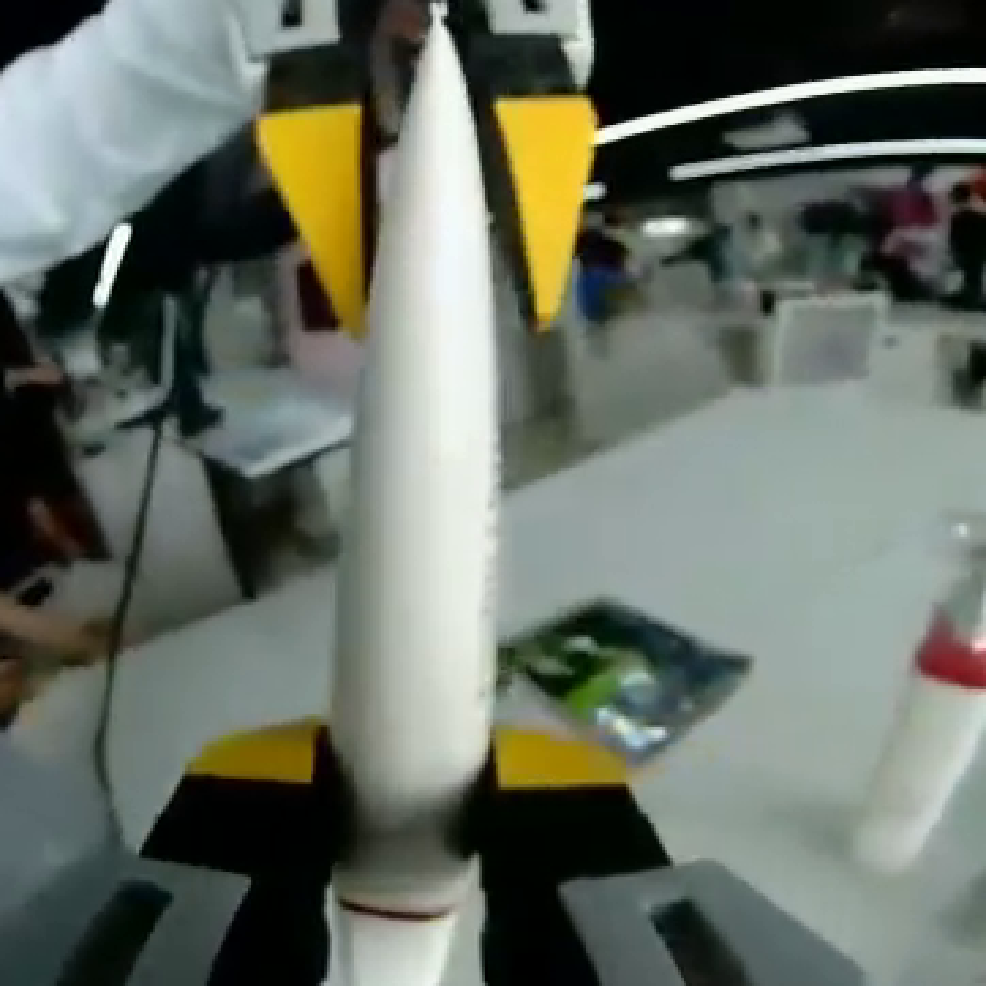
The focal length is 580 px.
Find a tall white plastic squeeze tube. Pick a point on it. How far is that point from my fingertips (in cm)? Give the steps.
Where the fingertips would meet: at (458, 693), depth ≈ 12.8 cm
Tall white plastic squeeze tube: at (415, 635), depth ≈ 8.2 cm
Ahead = object depth − fingertip depth = 8.2 − 12.8 = -4.6 cm
Right of the fingertips ≈ -1.1 cm
Down from the fingertips ≈ -2.9 cm
Total distance = √(ahead² + right² + down²) = √((-4.6)² + (-1.1)² + (-2.9)²) = 5.5 cm
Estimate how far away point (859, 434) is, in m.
0.656
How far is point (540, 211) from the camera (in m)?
0.101
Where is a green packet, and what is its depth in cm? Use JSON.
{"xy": [633, 682], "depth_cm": 33.4}
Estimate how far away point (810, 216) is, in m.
2.656
